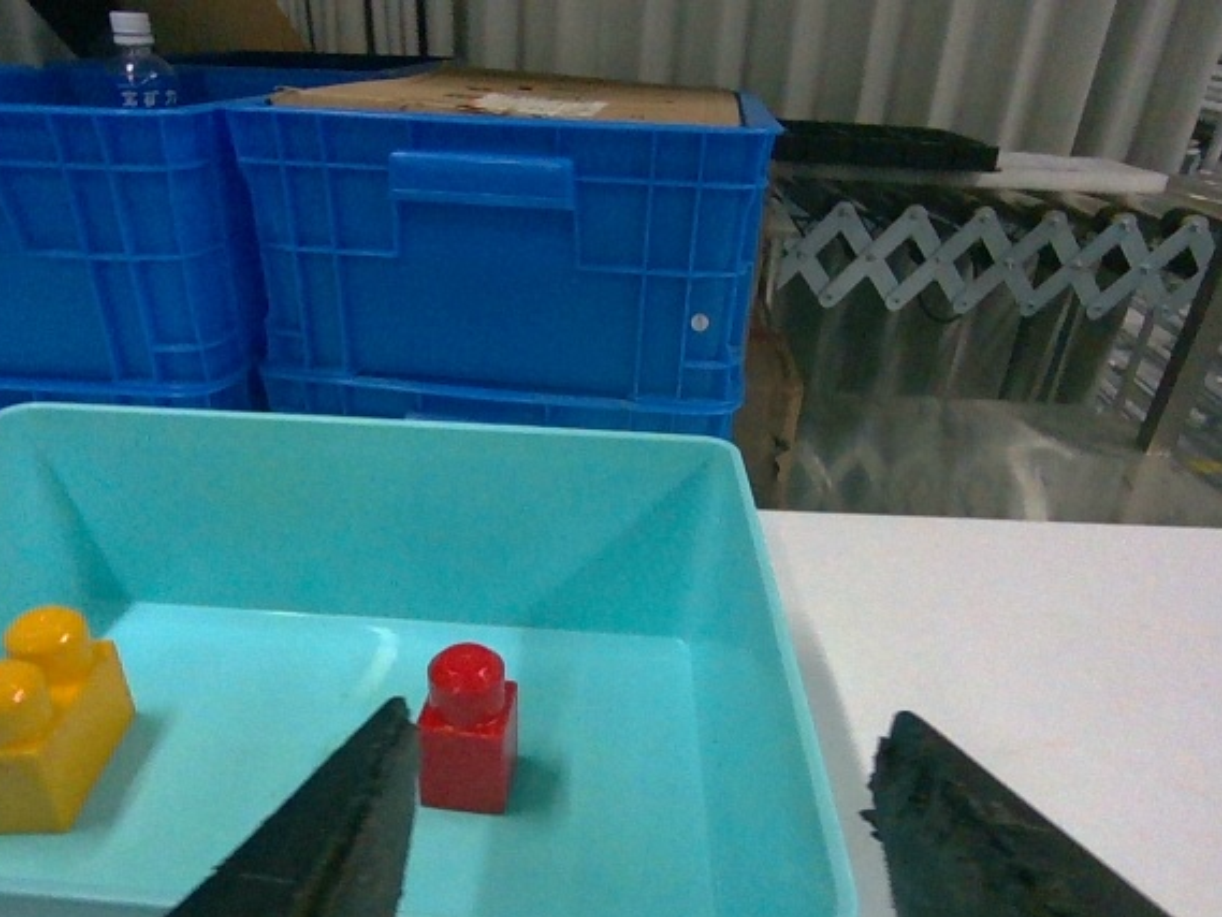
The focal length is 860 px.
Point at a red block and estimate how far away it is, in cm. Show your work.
Location: (471, 731)
Edges: (468, 643), (468, 810)
Size in pixels = 810 - 643 = 167 px
Physical size ≈ 6.0 cm
Depth = focal length × physical size / size in pixels = 860 × 6.0 / 167 = 30.9 cm
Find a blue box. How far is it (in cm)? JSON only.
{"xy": [782, 649], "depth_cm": 23.3}
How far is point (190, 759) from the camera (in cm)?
32.3
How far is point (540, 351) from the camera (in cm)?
53.5
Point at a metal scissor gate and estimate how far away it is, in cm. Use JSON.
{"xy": [984, 267], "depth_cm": 126.7}
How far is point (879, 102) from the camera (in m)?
1.705
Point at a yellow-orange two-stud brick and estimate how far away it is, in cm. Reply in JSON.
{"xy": [33, 722], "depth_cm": 27.4}
